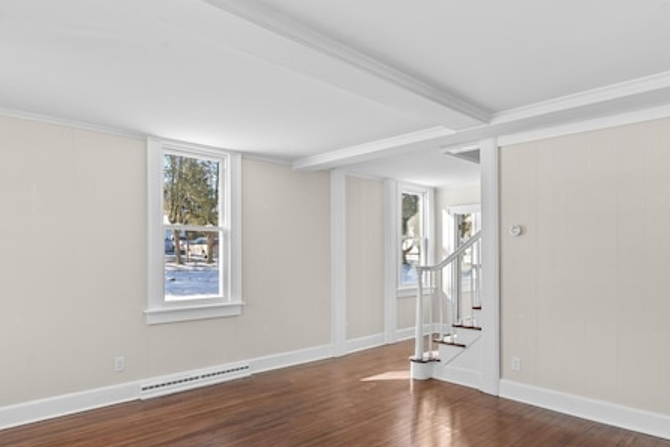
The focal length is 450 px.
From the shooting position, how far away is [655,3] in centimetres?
224

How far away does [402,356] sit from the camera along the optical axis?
19.3ft

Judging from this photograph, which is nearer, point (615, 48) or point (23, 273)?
point (615, 48)

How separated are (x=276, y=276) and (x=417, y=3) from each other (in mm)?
3766

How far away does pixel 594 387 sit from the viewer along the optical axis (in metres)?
3.69

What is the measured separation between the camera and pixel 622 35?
2.55m

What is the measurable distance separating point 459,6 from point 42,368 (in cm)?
400

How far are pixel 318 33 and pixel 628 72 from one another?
2067 mm

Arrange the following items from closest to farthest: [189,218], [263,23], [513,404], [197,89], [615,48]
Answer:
[263,23] → [615,48] → [197,89] → [513,404] → [189,218]

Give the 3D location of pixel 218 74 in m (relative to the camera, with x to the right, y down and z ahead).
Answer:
(-0.75, -0.94, 2.93)

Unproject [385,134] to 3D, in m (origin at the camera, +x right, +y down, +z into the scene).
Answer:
(0.49, -0.85, 4.50)

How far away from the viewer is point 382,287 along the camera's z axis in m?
6.76

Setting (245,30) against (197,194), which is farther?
(197,194)

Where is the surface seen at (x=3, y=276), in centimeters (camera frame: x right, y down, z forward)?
(-264, 43, 347)

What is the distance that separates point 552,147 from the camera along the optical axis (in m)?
4.08

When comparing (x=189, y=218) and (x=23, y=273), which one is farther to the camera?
(x=189, y=218)

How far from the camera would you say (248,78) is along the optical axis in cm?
302

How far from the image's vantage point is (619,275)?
3.62 metres

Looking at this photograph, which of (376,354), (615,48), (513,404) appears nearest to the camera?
(615,48)

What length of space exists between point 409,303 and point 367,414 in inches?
142

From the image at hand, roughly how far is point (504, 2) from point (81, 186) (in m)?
3.56

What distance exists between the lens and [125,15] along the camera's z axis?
223 cm

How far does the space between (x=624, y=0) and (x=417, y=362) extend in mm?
3722
